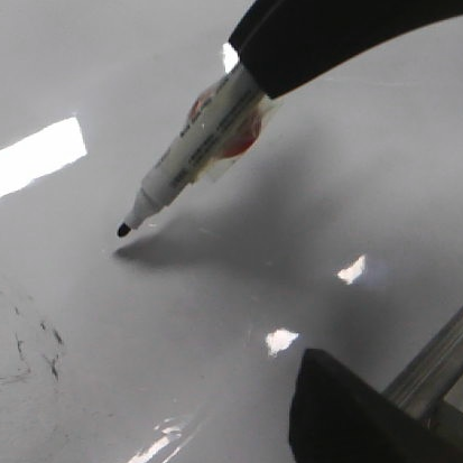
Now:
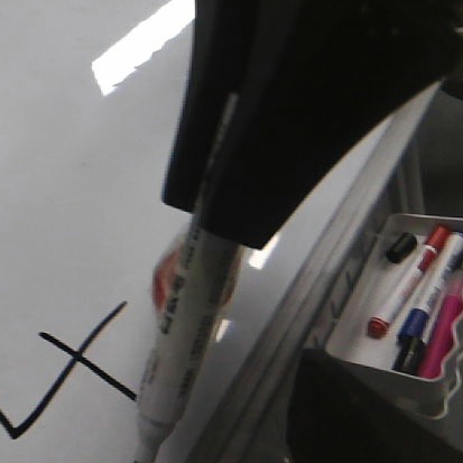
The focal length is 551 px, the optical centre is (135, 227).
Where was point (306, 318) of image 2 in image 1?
out of view
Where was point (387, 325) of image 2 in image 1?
out of view
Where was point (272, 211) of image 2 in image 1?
moved
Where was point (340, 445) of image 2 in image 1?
on the gripper
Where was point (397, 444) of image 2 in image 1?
on the gripper
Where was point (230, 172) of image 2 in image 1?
moved
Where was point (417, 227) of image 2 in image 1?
out of view
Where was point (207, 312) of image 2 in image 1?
moved
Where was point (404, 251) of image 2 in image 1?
out of view
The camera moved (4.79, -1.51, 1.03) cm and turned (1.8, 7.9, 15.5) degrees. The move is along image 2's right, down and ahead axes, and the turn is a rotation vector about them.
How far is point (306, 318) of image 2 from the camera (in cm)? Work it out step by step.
In image 1: out of view, so can't triangulate
Depth by eye ~ 28.5 cm
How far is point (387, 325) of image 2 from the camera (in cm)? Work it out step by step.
In image 1: out of view, so can't triangulate
Depth by eye ~ 46.0 cm
